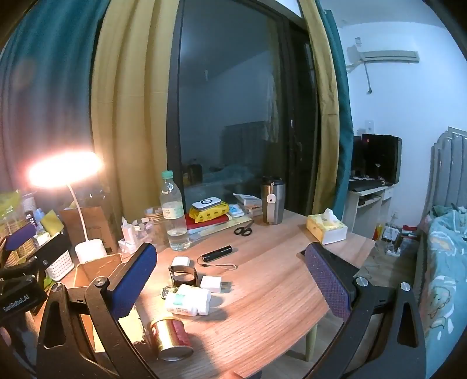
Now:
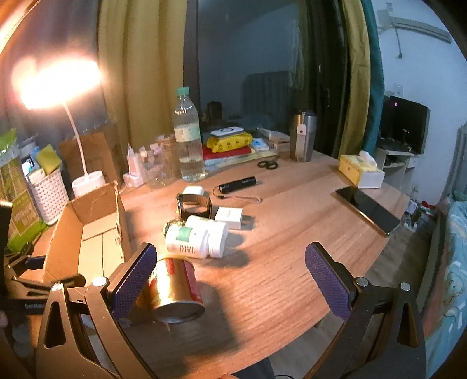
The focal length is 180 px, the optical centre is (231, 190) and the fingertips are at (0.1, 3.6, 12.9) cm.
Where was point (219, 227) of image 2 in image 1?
[204, 292]
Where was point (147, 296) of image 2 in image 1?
[153, 343]
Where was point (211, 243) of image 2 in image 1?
[198, 305]
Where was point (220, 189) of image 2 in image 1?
[203, 258]
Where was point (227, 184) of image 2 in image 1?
[208, 254]
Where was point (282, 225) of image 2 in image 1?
[253, 287]
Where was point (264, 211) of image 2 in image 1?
[239, 276]
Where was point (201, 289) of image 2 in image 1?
[192, 338]
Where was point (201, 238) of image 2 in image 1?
[191, 301]
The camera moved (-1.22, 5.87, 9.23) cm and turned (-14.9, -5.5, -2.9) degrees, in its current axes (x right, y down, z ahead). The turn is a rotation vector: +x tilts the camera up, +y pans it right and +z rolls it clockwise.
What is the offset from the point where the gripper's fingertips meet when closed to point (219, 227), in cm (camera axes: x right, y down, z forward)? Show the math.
In image 1: (204, 292)
Lens distortion: too large to triangulate
Depth by eye ≈ 25.5 cm
Right of the camera = (x − centre x) × depth ÷ focal length = (219 − 231) × 25.5 ÷ 180 = -1.7 cm
Down from the camera = (y − centre y) × depth ÷ focal length = (227 − 190) × 25.5 ÷ 180 = 5.2 cm
Offset = (right, down, depth) − fingertips = (-1.7, 5.2, 25.5) − (0.1, 3.6, 12.9) = (-1.8, 1.6, 12.6) cm
Between the fingers? no
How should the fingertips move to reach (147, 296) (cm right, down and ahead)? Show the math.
In image 1: (153, 343)
Lens distortion: too large to triangulate
Depth by eye ≈ 14.1 cm
Right of the camera ≈ -8.3 cm
Down from the camera ≈ 10.4 cm
Offset = (right, down, depth) − fingertips = (-8.3, 10.4, 14.1) − (0.1, 3.6, 12.9) = (-8.4, 6.8, 1.2) cm
Between the fingers? no
